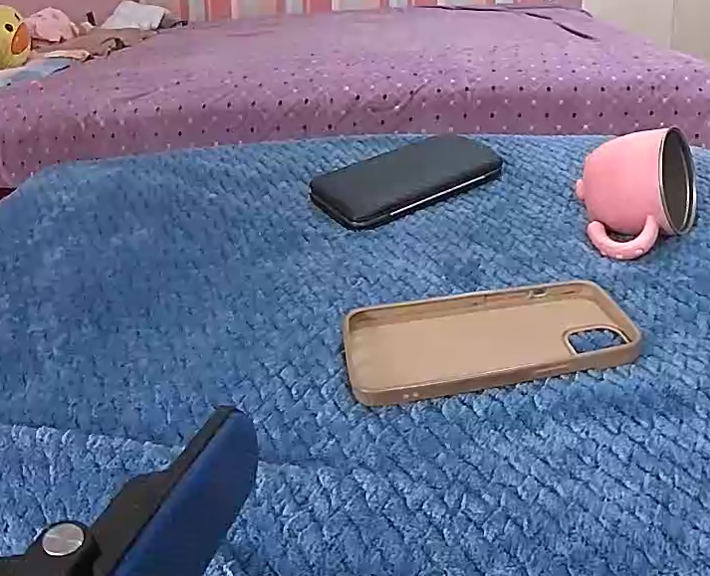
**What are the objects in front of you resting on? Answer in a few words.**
A blue textured blanket

**For this image, determine the depth of the tan phone case at pixel (490, 342).**
313 mm

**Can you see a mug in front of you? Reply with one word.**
Yes

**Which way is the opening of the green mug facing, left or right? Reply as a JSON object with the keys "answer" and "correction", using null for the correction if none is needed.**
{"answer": "right", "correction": "The mug is pink, not green."}

**Could you tell me how far apart the pink mug at pixel (639, 199) and point (367, 44) really are?**
1169 mm

